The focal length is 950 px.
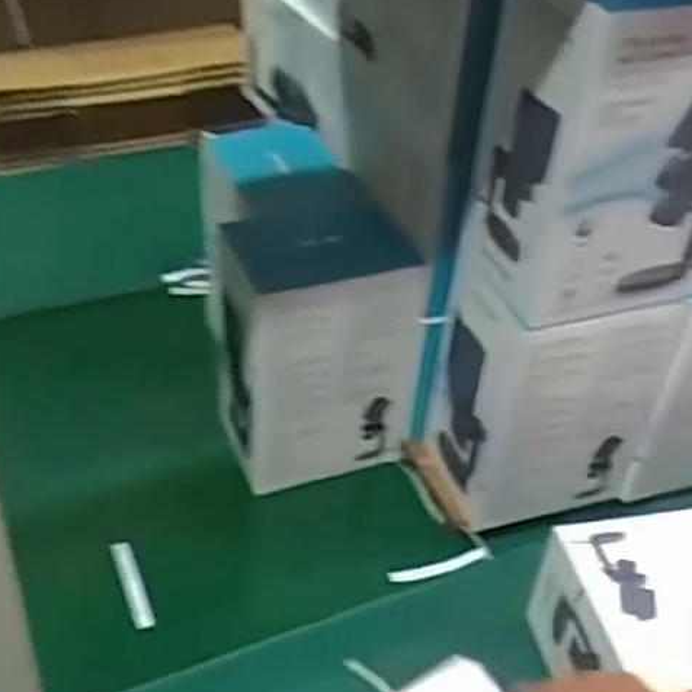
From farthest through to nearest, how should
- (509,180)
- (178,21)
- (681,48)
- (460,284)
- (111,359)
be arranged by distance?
(178,21)
(111,359)
(460,284)
(509,180)
(681,48)

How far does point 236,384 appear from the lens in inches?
34.15

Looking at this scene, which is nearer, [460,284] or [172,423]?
[460,284]

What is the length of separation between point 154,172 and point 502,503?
2.355ft

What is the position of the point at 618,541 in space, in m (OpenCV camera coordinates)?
(0.198, 0.142, 0.691)

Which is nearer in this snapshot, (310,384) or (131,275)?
(310,384)

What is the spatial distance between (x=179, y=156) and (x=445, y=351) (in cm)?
63.8

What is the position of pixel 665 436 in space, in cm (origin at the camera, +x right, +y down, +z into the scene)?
(26.7, 7.6, 79.9)

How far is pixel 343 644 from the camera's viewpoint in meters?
0.749

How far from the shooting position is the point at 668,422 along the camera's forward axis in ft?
2.572

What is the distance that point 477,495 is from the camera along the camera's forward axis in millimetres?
810

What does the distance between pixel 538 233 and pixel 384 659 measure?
0.365m

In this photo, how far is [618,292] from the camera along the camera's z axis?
67.4 cm

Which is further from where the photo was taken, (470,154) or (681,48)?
(470,154)

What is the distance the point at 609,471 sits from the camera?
819 millimetres

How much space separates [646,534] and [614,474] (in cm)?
12.8

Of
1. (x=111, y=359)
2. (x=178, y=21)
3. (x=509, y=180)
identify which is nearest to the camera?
(x=509, y=180)

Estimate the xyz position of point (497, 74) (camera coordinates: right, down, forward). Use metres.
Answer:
(0.096, -0.172, 0.606)

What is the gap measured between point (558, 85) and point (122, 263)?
3.045ft

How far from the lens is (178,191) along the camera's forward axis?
1.304 meters

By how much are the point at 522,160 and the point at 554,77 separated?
0.245 feet

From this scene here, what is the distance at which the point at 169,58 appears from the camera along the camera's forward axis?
1.322 m

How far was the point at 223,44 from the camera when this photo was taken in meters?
1.304
